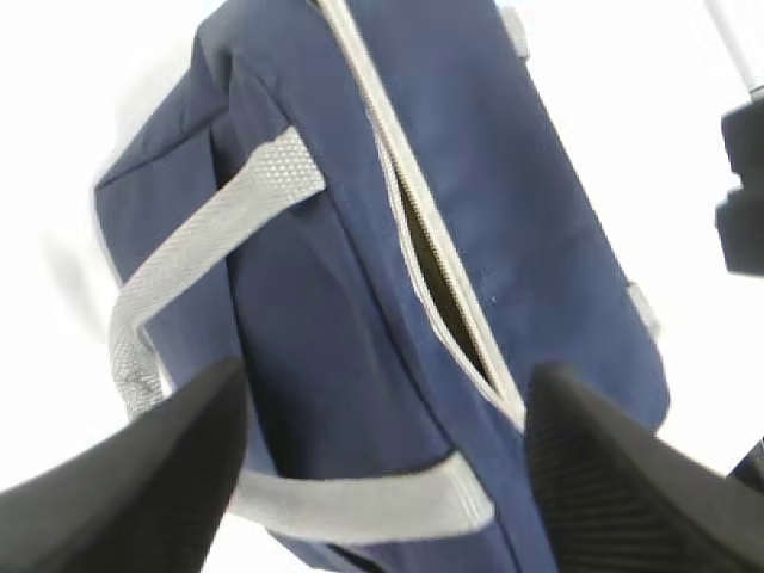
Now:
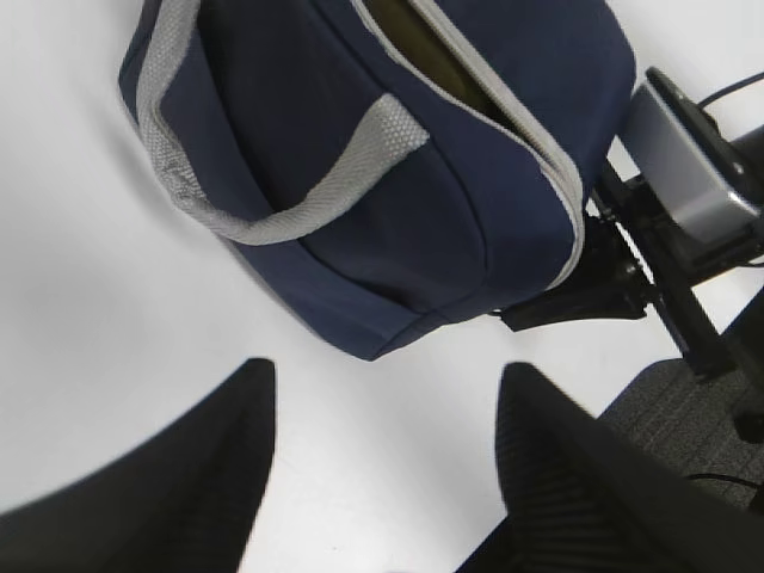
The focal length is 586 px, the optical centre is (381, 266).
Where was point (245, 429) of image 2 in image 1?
on the gripper
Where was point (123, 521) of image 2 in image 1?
on the gripper
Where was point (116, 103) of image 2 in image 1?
[79, 204]
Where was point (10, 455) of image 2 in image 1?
out of view
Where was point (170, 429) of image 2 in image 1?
on the gripper
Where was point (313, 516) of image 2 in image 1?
out of view
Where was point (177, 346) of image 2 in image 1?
hidden
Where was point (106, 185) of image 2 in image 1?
[46, 304]
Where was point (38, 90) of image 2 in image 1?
out of view
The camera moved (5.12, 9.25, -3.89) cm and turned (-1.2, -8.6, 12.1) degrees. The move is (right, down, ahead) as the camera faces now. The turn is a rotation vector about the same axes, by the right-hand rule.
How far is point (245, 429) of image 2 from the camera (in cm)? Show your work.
Same point in image 1: it moves with the camera, so can't triangulate
Depth ≈ 9.5 cm
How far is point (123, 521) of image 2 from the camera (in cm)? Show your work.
Same point in image 1: it moves with the camera, so can't triangulate
Depth ≈ 6.2 cm
